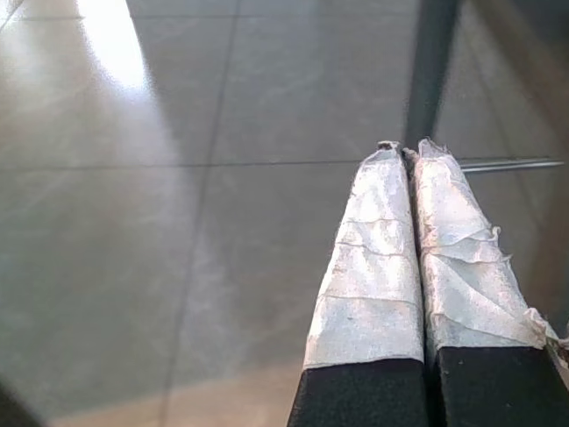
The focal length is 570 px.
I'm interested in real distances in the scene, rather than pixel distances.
The spot at (x=53, y=164) lies at a distance from the spot at (x=309, y=137) of about 0.495 m.
Going straight from the spot at (x=309, y=249) to the spot at (x=155, y=263) covers 0.253 m.
From the lens, the spot at (x=53, y=164) is about 1.136 m away.
The spot at (x=309, y=137) is at a depth of 1.161 m.
Along the camera's viewing axis, the spot at (x=155, y=263) is 0.961 m out.
The spot at (x=245, y=253) lies at a distance from the spot at (x=338, y=188) of about 0.221 m.
The spot at (x=245, y=253) sits 0.965 m from the camera.
